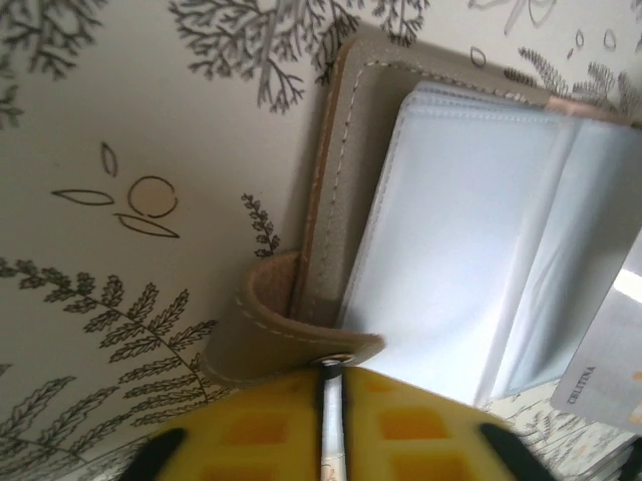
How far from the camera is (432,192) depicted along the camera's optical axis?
0.083 metres

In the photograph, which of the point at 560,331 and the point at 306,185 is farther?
the point at 560,331

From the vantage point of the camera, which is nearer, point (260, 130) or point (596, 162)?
point (260, 130)

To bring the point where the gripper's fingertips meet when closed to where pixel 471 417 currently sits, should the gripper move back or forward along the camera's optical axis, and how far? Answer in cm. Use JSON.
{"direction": "back", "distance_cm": 2.9}

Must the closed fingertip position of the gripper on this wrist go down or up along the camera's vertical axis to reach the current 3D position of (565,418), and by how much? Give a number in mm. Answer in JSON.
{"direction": "down", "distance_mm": 61}

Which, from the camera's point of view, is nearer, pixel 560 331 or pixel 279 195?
pixel 279 195

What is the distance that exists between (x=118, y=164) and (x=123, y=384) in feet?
0.140

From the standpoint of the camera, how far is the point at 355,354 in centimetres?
8.6

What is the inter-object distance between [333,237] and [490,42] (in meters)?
0.054

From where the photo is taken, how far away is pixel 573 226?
121 millimetres

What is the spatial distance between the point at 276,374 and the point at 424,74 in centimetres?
6.8

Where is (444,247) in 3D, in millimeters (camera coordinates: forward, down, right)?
(92, 1, 28)

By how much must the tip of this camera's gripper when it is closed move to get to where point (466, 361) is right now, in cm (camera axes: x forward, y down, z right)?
(2.6, 0.3, 4.2)

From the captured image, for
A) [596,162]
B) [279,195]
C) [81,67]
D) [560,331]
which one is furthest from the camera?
[560,331]

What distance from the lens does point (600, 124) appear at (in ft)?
0.351

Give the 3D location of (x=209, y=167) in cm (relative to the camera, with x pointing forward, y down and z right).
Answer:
(6.6, -1.2, -2.0)

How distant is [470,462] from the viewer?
5.3 cm

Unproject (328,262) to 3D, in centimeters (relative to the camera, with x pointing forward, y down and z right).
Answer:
(8.0, 0.4, 0.1)

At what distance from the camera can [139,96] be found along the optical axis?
0.057m

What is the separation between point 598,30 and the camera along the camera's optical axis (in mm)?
98

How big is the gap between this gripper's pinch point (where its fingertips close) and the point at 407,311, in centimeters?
2.5

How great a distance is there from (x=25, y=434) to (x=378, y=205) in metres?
0.077

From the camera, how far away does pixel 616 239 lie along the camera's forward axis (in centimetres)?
14.2

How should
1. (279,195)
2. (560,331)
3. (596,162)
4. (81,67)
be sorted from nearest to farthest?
(81,67) → (279,195) → (596,162) → (560,331)

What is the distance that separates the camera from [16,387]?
6.5 centimetres

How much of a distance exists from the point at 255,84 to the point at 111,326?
4.9 cm
